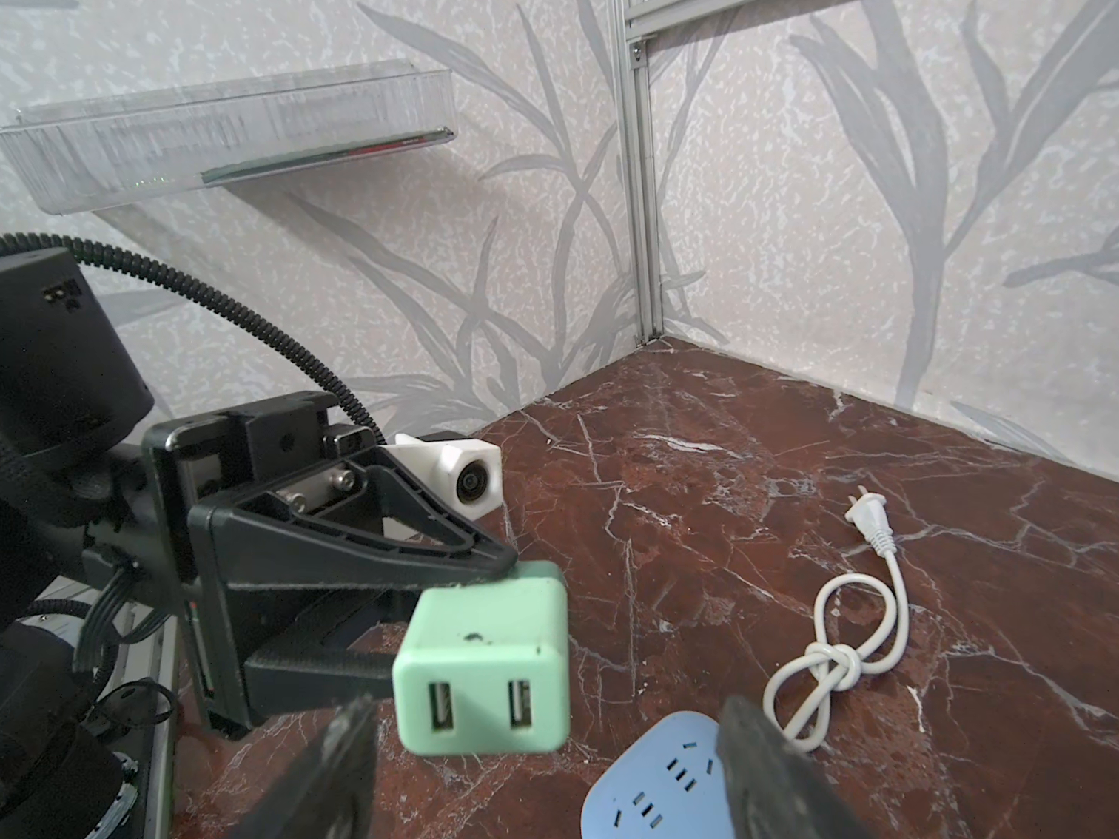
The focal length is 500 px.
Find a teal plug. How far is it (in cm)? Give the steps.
Position in the image: (482, 657)
Edges: (395, 659), (568, 656)
Size in pixels = √((568 − 395)² + (659 − 656)²) = 173 px
True size ≈ 3.9 cm
Distance from the camera = focal length × true size ÷ size in pixels = 500 × 3.9 ÷ 173 = 11.3 cm
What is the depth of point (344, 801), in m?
0.079
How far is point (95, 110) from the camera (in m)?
0.426
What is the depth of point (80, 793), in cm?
30.9
